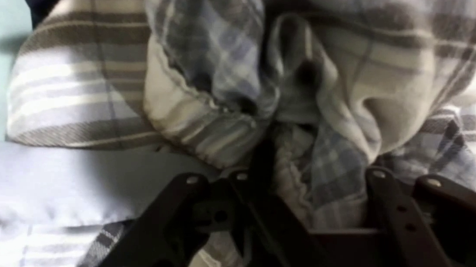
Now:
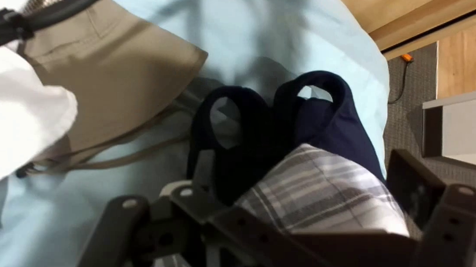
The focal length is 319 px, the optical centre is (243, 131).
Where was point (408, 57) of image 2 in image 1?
out of view
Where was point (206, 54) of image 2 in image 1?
out of view
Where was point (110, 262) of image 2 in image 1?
on the gripper
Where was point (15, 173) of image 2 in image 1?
out of view
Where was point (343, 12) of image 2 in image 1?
out of view
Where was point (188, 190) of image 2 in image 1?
on the gripper
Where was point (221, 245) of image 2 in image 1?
on the gripper
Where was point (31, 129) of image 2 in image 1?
out of view
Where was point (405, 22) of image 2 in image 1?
out of view
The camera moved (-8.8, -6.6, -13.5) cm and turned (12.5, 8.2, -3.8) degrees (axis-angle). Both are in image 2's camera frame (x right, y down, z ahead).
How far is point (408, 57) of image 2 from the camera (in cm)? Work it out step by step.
Match in image 1: out of view, so can't triangulate
Depth by eye ≈ 165.7 cm
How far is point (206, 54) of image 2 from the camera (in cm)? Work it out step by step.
Match in image 1: out of view, so can't triangulate
Depth by eye ≈ 29.3 cm
